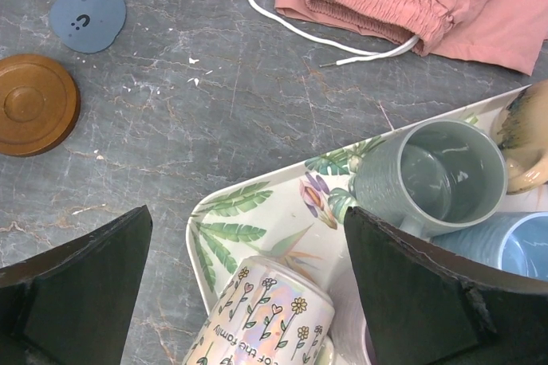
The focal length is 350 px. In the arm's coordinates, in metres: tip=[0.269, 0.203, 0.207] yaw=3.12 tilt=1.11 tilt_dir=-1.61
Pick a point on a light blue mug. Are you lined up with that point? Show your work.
Light blue mug: at (532, 245)
Where the gripper would land if lowered straight down: (239, 236)
Offset right in the image ~ 0.273 m
Offset up in the image ~ -0.009 m
Image right, in the arm's axes = (cos(yaw), sin(yaw)) = (cos(3.12), sin(3.12)) = (-1.000, 0.022)
Image up, in the arm's axes = (-sin(yaw), cos(yaw)) = (-0.022, -1.000)
Move = offset right * image right + offset up * image up = 0.273 * (-1.000, 0.022) + (-0.009) * (-0.022, -1.000) = (-0.273, 0.015) m
Goal = tip + move = (0.269, 0.203) + (-0.273, 0.015) = (-0.004, 0.218) m
Distance to move = sqrt((-0.273)**2 + 0.015**2) = 0.273 m
Lined up (within 0.02 m)? 0.273 >= 0.02, so no
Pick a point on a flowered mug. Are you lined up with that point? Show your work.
Flowered mug: at (272, 313)
Where the gripper would land if lowered straight down: (239, 236)
Offset right in the image ~ 0.021 m
Offset up in the image ~ -0.058 m
Image right, in the arm's axes = (cos(yaw), sin(yaw)) = (cos(3.12), sin(3.12)) = (-1.000, 0.022)
Image up, in the arm's axes = (-sin(yaw), cos(yaw)) = (-0.022, -1.000)
Move = offset right * image right + offset up * image up = 0.021 * (-1.000, 0.022) + (-0.058) * (-0.022, -1.000) = (-0.020, 0.058) m
Goal = tip + move = (0.269, 0.203) + (-0.020, 0.058) = (0.249, 0.261) m
Distance to move = sqrt((-0.020)**2 + 0.058**2) = 0.061 m
Lined up (within 0.02 m)? 0.061 >= 0.02, so no
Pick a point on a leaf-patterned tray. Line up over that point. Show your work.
Leaf-patterned tray: at (272, 217)
Where the gripper would land if lowered straight down: (239, 236)
Offset right in the image ~ 0.033 m
Offset up in the image ~ 0.019 m
Image right, in the arm's axes = (cos(yaw), sin(yaw)) = (cos(3.12), sin(3.12)) = (-1.000, 0.022)
Image up, in the arm's axes = (-sin(yaw), cos(yaw)) = (-0.022, -1.000)
Move = offset right * image right + offset up * image up = 0.033 * (-1.000, 0.022) + 0.019 * (-0.022, -1.000) = (-0.033, -0.018) m
Goal = tip + move = (0.269, 0.203) + (-0.033, -0.018) = (0.236, 0.185) m
Distance to move = sqrt((-0.033)**2 + (-0.018)**2) = 0.038 m
Lined up before the move (within 0.02 m)? 0.038 >= 0.02, so no
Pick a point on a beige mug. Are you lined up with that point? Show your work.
Beige mug: at (542, 123)
Where the gripper would land if lowered straight down: (239, 236)
Offset right in the image ~ 0.258 m
Offset up in the image ~ 0.093 m
Image right, in the arm's axes = (cos(yaw), sin(yaw)) = (cos(3.12), sin(3.12)) = (-1.000, 0.022)
Image up, in the arm's axes = (-sin(yaw), cos(yaw)) = (-0.022, -1.000)
Move = offset right * image right + offset up * image up = 0.258 * (-1.000, 0.022) + 0.093 * (-0.022, -1.000) = (-0.260, -0.087) m
Goal = tip + move = (0.269, 0.203) + (-0.260, -0.087) = (0.009, 0.116) m
Distance to move = sqrt((-0.260)**2 + (-0.087)**2) = 0.274 m
Lined up (within 0.02 m)? 0.274 >= 0.02, so no
